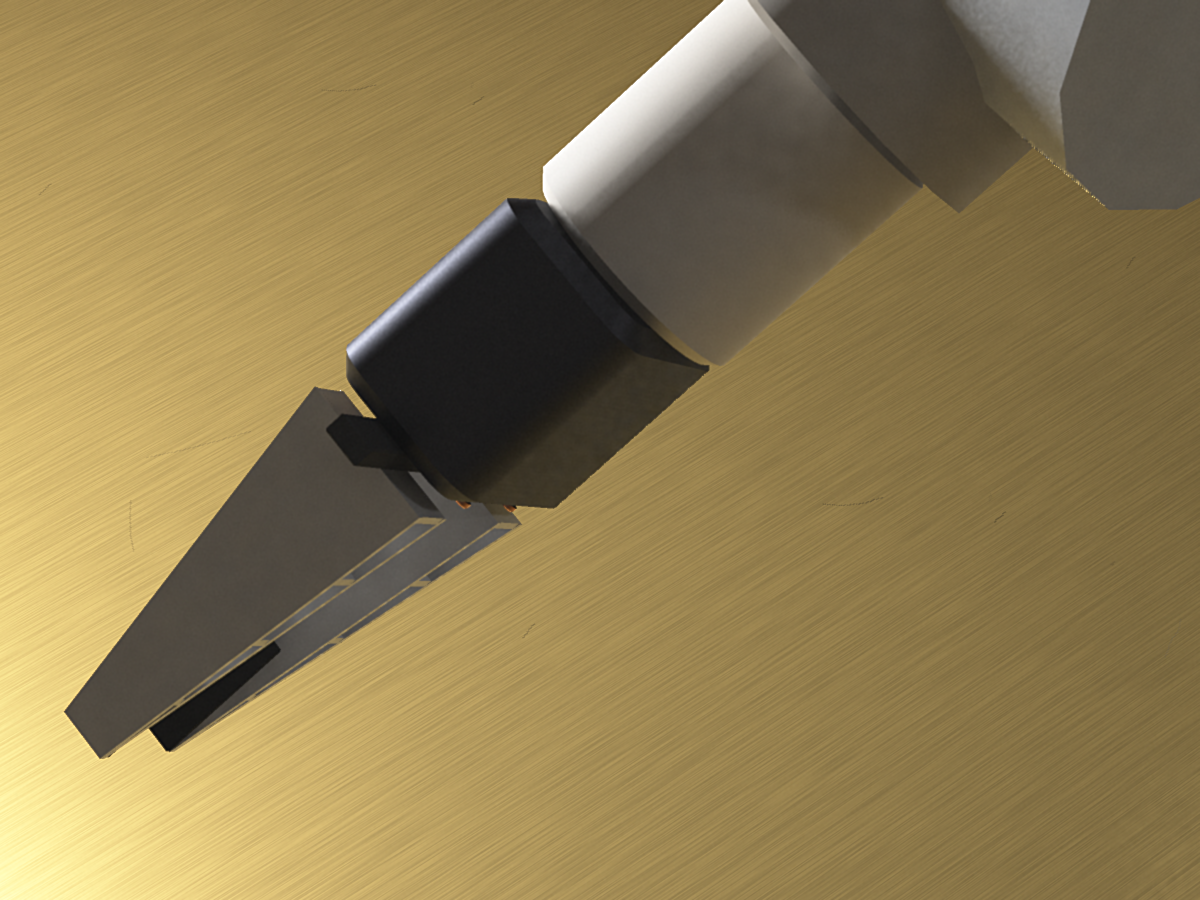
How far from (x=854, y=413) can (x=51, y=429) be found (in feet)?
1.039

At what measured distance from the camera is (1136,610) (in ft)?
4.445

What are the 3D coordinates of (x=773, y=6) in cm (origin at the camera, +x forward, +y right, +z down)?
(78.8, 3.8, -9.7)

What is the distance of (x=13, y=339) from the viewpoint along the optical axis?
1451mm

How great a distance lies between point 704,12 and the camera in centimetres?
160.4

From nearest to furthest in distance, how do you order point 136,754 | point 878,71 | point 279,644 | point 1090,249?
point 878,71 < point 279,644 < point 136,754 < point 1090,249

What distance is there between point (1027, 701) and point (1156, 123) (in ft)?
1.851

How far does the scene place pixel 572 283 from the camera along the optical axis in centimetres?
80.0

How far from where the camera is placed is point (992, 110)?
79.1cm

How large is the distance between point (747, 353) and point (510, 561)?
148mm

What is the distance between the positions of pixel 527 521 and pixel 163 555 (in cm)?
13.9

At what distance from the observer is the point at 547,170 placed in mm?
826

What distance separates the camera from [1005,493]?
55.00 inches

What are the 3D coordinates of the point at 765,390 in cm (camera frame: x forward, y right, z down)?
(143.5, 6.6, -2.4)

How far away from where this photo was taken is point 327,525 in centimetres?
81.9

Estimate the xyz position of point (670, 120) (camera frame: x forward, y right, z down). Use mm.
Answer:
(806, 16, -74)

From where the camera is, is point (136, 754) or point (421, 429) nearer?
point (421, 429)

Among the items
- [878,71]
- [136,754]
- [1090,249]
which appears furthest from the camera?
[1090,249]

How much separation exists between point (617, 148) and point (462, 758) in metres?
0.524

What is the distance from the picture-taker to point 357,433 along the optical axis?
2.613 feet

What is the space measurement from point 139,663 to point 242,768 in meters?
0.460

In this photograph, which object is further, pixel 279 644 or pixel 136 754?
pixel 136 754
